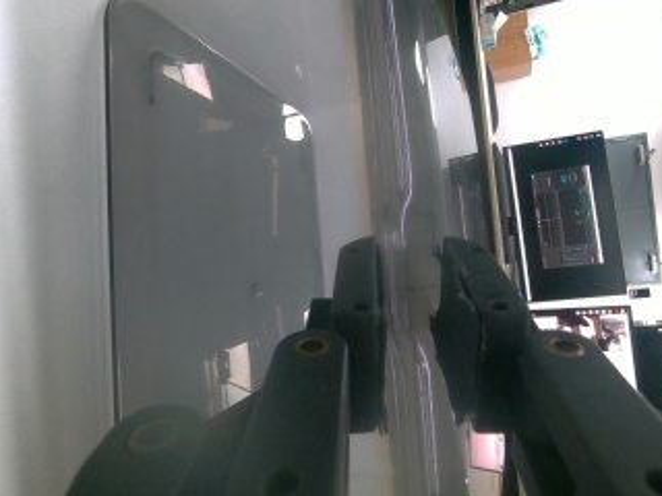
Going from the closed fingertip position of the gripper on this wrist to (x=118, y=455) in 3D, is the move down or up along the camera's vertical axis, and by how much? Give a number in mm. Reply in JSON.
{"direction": "down", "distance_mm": 18}

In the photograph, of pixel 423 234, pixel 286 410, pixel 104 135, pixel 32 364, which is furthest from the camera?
pixel 104 135

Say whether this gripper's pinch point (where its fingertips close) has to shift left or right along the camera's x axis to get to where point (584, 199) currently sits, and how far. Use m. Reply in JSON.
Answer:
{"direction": "right", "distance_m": 0.905}

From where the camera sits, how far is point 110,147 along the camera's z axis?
0.513 feet

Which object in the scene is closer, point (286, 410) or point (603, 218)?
point (286, 410)

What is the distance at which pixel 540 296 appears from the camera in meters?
1.60

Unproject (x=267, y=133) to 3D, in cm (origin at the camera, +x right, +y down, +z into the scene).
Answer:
(-3.5, -6.4, 25.6)

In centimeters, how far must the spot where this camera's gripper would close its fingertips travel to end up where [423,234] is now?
1.8

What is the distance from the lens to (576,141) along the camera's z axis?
5.156 feet

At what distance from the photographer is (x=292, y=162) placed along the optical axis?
0.916ft

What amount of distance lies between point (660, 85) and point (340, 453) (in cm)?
452.6

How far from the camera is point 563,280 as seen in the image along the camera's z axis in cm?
157.6

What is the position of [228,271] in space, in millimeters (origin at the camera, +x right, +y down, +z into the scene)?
(-46, 11, 210)

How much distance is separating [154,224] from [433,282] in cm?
11.8

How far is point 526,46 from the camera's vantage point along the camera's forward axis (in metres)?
3.50

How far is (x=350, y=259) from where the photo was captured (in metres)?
0.10

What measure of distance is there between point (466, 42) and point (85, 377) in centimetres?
112.5

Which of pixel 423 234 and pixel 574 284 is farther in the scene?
pixel 574 284

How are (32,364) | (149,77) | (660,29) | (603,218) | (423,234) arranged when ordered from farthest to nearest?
(660,29)
(603,218)
(149,77)
(32,364)
(423,234)

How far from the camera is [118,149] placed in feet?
0.52

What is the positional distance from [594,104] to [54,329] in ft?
14.15

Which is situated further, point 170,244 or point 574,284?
point 574,284

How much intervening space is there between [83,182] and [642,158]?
13.997 ft

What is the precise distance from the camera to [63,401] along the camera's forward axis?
135 millimetres

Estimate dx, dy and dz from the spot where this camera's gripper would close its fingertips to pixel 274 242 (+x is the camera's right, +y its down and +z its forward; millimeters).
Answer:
(-49, -9, 138)

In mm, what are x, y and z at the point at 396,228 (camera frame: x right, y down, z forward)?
(14, -4, 94)

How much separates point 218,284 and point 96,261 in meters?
0.06
